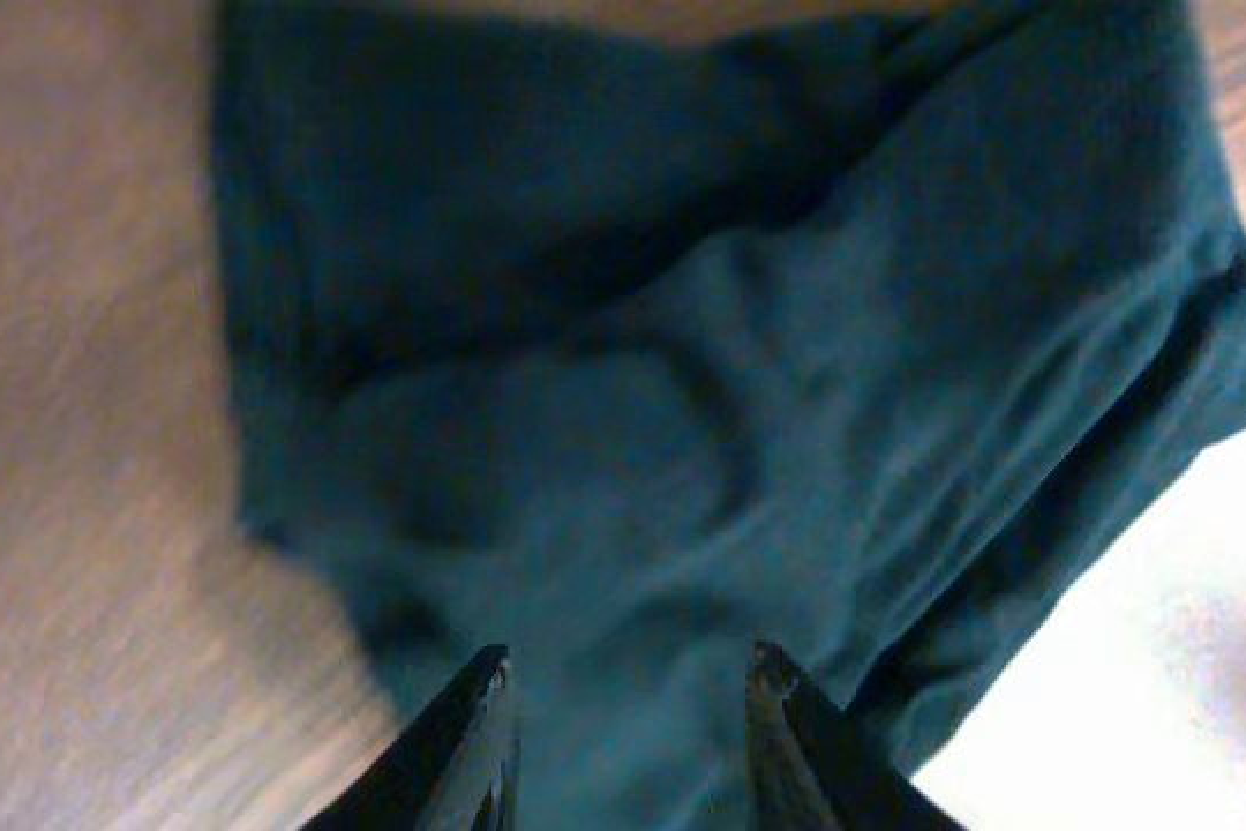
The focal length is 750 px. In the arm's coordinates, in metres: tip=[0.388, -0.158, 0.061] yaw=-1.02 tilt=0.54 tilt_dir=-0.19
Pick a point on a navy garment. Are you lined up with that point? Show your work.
Navy garment: at (744, 333)
Where the gripper would land: (518, 562)
Error right in the picture: about 0.053 m
Error up in the picture: about 0.047 m
Picture right, in the arm's axes = (cos(yaw), sin(yaw)) = (cos(-1.02), sin(-1.02)) = (0.523, -0.852)
Picture up, in the arm's axes = (-sin(yaw), cos(yaw)) = (0.852, 0.523)
Move = error right * picture right + error up * picture up = 0.053 * (0.523, -0.852) + 0.047 * (0.852, 0.523) = (0.068, -0.021) m
Goal = tip + move = (0.388, -0.158) + (0.068, -0.021) = (0.456, -0.179) m
Length of the move = sqrt(0.068^2 + (-0.021)^2) = 0.071 m
Lined up (within 0.02 m)? 0.071 >= 0.02, so no
